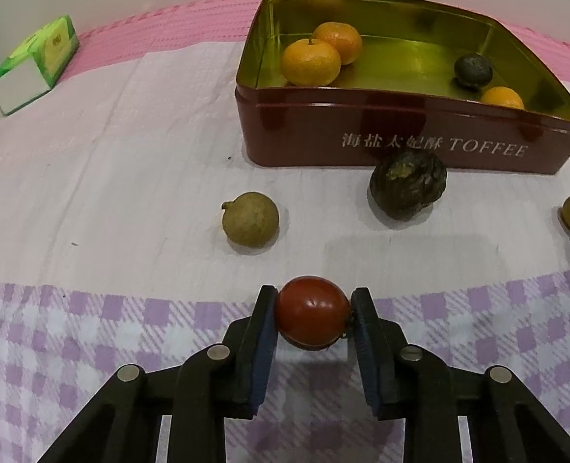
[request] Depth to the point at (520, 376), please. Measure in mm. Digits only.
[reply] 100
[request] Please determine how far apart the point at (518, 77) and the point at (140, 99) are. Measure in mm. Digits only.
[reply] 337
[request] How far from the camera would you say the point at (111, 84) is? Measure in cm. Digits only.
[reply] 23.5
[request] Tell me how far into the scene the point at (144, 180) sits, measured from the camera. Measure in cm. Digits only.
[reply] 16.9
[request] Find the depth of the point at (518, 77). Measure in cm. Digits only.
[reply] 18.8
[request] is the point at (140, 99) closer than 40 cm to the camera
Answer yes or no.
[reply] Yes.
